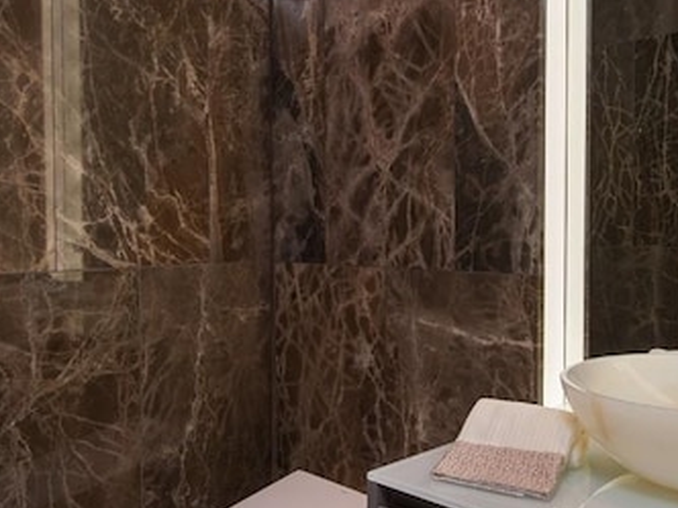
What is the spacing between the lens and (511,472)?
910 millimetres

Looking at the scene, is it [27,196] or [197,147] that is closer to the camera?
[27,196]

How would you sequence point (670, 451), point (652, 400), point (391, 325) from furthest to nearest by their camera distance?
point (391, 325) → point (652, 400) → point (670, 451)

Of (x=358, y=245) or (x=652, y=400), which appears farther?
(x=358, y=245)

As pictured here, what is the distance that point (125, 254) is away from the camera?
5.36 feet

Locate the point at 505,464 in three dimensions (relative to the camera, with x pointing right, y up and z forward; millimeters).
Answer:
(221, -279, 934)

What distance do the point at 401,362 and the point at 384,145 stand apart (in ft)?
1.61

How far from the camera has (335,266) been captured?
1.76 meters

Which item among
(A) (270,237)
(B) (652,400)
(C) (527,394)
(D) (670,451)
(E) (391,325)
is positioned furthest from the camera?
(A) (270,237)

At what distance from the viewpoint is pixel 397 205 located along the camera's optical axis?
1.61 meters

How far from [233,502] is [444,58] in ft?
4.01

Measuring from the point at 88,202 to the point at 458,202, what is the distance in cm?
79

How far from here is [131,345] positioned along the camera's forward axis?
164 cm

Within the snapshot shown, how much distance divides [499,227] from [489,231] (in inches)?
1.0

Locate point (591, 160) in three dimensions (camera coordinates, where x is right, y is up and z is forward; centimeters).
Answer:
(48, 18, 137)

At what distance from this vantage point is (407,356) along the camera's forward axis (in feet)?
5.21

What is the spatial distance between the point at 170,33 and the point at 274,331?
0.79 meters

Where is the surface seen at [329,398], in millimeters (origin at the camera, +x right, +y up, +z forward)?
(-22, -363, 1775)

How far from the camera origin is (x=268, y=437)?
1945 mm

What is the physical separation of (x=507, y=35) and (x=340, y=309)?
74 centimetres

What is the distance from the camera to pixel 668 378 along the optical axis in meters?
1.04

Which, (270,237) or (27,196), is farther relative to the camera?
(270,237)

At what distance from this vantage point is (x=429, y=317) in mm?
1538
